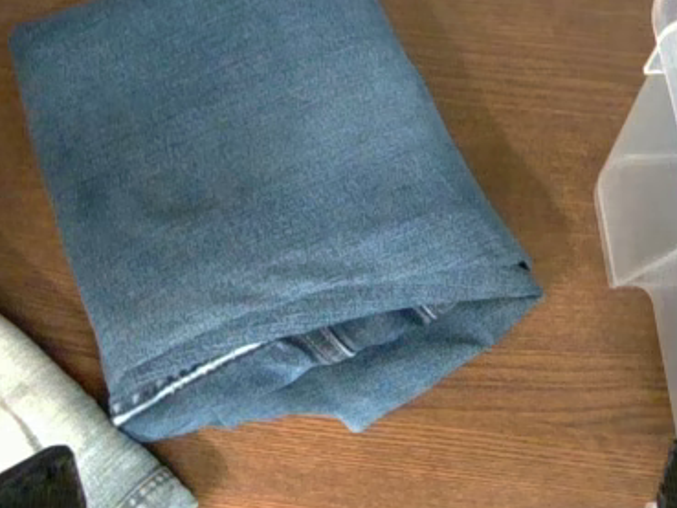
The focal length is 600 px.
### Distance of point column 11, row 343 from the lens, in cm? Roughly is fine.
29

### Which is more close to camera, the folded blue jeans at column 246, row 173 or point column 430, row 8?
folded blue jeans at column 246, row 173

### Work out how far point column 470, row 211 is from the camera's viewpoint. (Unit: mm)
267

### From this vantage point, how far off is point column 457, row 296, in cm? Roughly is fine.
26

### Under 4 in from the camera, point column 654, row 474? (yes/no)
No.

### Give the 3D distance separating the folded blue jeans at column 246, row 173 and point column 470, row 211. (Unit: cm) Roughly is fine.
10

